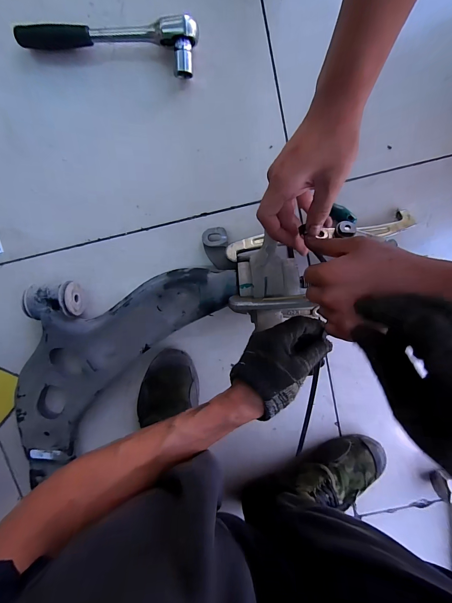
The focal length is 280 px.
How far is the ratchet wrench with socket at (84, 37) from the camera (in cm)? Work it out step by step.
Endpoints: (13, 28), (191, 61)
Physical size ~ 25.3 cm
Size in the image = sqrt((191 - 13)**2 + (61 - 28)**2) = 181 px
Depth = focal length * physical size / size in the image = 280 * 25.3 / 181 = 39.1 cm
